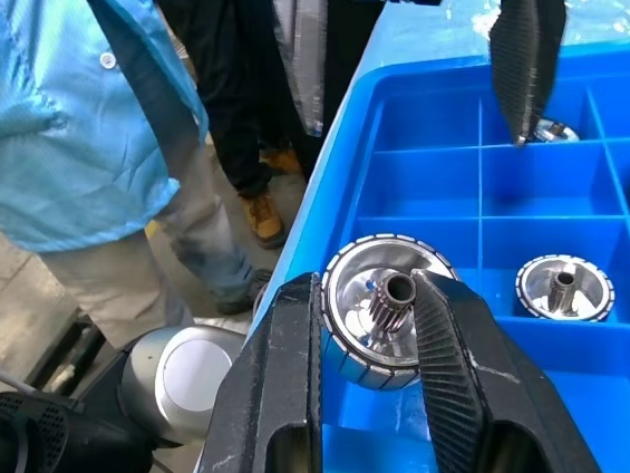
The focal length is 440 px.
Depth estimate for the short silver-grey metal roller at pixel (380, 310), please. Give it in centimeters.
10.4
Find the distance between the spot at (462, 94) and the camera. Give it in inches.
9.5
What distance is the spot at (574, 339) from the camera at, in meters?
0.157
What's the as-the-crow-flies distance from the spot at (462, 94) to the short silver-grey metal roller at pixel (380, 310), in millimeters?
180
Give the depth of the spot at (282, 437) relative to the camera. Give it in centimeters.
6.1
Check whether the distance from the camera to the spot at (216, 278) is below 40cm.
No.
